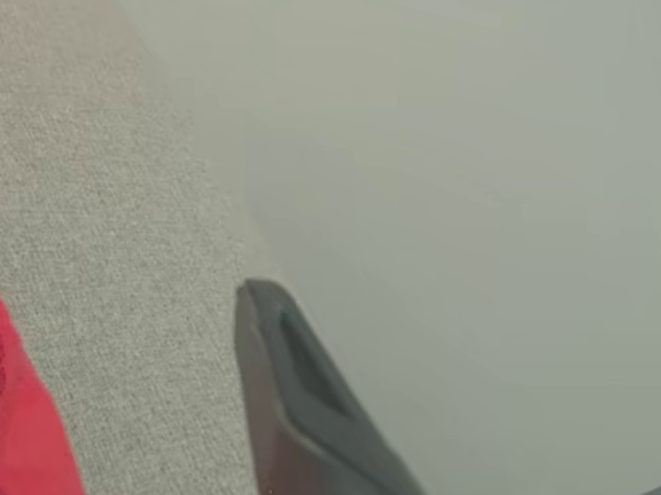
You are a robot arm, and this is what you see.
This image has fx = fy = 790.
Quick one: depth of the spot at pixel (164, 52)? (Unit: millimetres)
Close to 786 mm.

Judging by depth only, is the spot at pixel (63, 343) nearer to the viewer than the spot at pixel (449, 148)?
yes

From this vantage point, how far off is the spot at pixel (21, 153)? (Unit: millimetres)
It's 277 mm away.

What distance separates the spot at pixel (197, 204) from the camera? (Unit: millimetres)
Depth: 329 mm.

